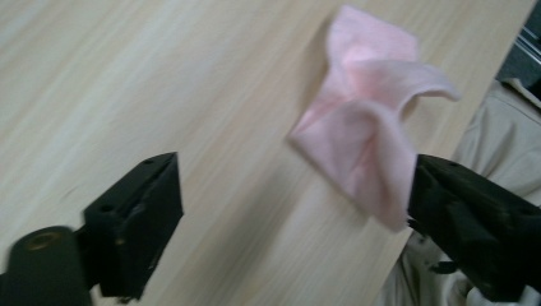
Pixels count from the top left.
**Which is farther from the spot the photo was taken from, the surface at x=149, y=182 or the surface at x=213, y=123? Reply in plain English.**
In this photo, of the surface at x=149, y=182 and the surface at x=213, y=123, the more distant one is the surface at x=213, y=123.

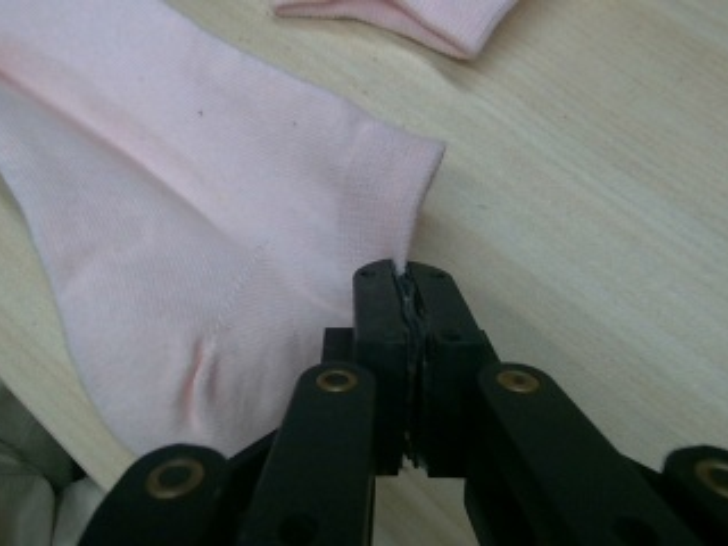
**Which is farther from the spot the photo was taken from, the surface at x=704, y=164 or the surface at x=346, y=178? Reply in plain English.**
In this photo, of the surface at x=704, y=164 and the surface at x=346, y=178, the more distant one is the surface at x=704, y=164.

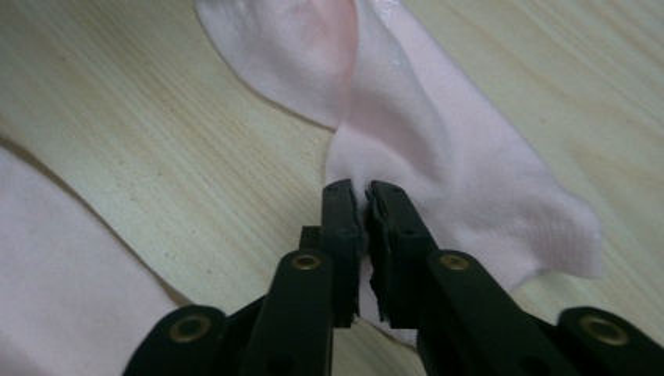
**Which is farther from the spot the photo was taken from, the surface at x=75, y=57 or the surface at x=508, y=251? Reply in plain English.**
In this photo, of the surface at x=75, y=57 and the surface at x=508, y=251, the more distant one is the surface at x=75, y=57.

